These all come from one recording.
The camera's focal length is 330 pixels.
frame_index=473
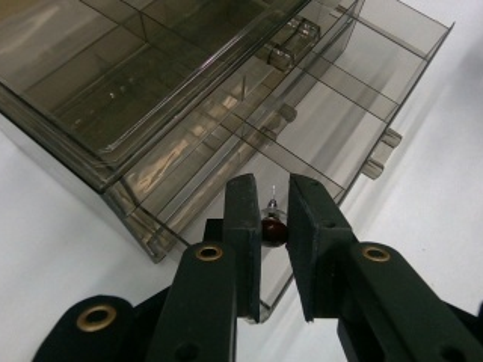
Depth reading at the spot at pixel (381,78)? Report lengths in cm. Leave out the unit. 27.6
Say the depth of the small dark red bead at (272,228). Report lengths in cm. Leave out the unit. 9.5
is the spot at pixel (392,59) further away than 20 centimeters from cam Yes.
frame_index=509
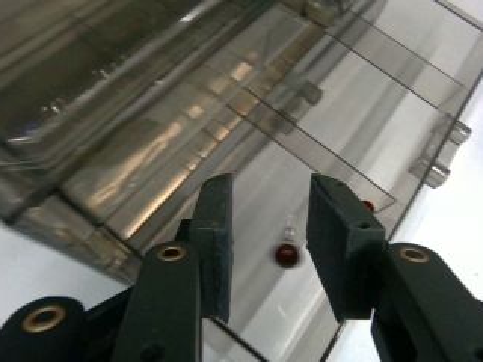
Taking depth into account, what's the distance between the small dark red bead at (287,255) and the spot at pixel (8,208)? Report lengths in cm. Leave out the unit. 13.0
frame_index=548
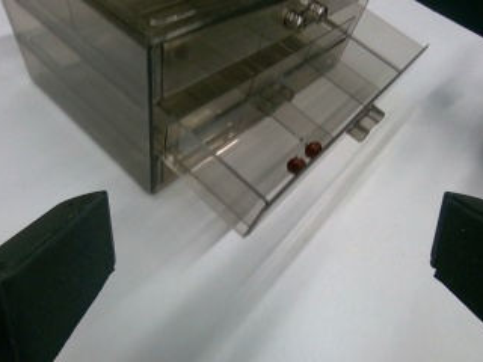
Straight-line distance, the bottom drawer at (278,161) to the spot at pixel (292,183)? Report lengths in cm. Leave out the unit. 9.3
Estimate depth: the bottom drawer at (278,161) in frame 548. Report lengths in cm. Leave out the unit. 24.5
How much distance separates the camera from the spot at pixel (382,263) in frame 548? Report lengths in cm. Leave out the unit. 21.6
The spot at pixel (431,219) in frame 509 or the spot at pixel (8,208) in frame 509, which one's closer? spot at pixel (8,208) in frame 509
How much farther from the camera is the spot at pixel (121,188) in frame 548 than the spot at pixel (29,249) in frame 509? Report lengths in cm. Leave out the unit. 5.3
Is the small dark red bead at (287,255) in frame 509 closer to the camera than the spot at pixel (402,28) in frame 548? Yes.
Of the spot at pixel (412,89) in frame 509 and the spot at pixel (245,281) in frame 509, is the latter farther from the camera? No.
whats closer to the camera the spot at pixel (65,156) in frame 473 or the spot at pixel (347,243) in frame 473 spot at pixel (347,243) in frame 473
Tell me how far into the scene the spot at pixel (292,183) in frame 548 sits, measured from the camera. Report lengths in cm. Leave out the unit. 15.3
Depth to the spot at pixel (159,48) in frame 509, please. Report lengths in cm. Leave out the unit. 7.0
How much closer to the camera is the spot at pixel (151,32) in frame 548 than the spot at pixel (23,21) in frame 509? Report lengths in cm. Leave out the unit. 7.3
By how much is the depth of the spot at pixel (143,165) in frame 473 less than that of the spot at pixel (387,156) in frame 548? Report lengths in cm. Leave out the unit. 15.6
